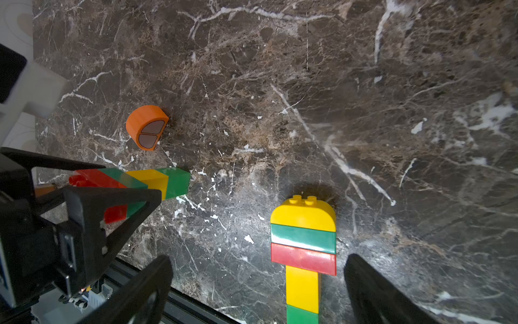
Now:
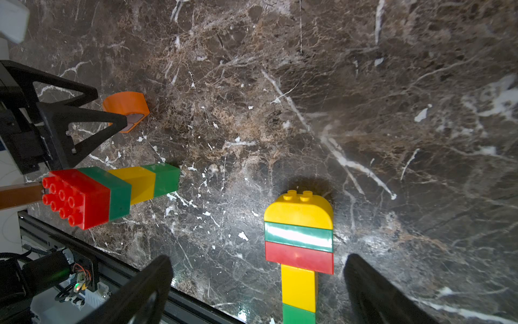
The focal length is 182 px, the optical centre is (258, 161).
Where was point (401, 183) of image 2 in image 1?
[399, 190]
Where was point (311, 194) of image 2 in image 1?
[315, 199]
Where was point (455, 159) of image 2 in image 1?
[449, 168]
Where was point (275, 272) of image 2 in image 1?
[279, 275]
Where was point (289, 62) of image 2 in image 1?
[296, 78]
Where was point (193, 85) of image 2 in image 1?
[206, 96]
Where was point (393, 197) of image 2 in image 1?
[393, 203]
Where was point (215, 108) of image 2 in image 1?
[226, 117]
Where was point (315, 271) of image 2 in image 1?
[318, 273]
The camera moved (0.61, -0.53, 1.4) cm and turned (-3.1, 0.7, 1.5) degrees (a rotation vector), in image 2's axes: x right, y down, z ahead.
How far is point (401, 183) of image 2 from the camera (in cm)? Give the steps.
In image 1: (399, 190)
Lens distortion: small
Without the rotation = (399, 190) rotated by (3.1, -0.7, -1.5) degrees = (395, 176)
Disparity in y = 176 - 183 = -7 px, too small to triangulate
Depth ~ 15.9 cm
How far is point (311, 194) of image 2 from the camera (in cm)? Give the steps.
In image 1: (315, 199)
Lens distortion: small
Without the rotation = (315, 199) rotated by (3.1, -0.7, -1.5) degrees = (313, 187)
Disparity in y = 187 - 194 = -7 px, too small to triangulate
Depth ~ 18.1 cm
